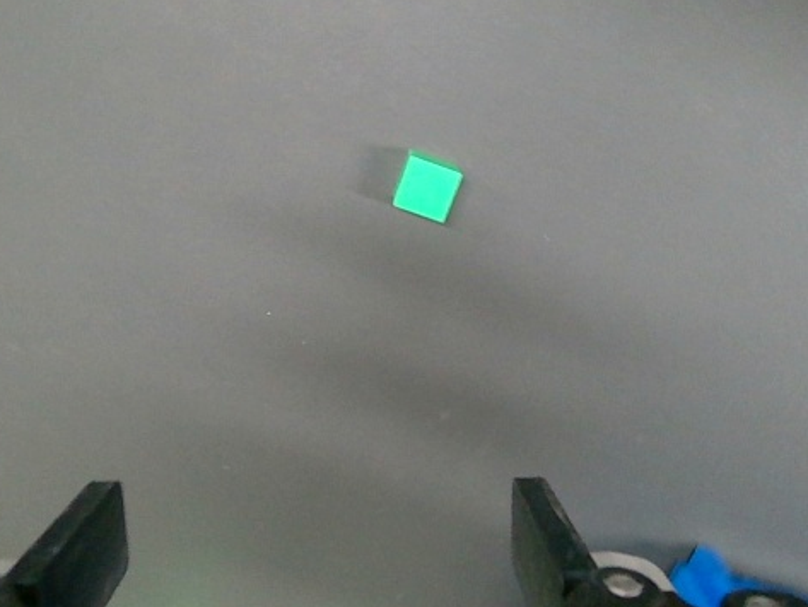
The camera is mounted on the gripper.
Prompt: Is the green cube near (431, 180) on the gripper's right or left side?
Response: right

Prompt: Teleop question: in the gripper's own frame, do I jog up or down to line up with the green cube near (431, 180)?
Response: up

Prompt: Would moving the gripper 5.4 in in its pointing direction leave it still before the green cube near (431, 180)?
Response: yes

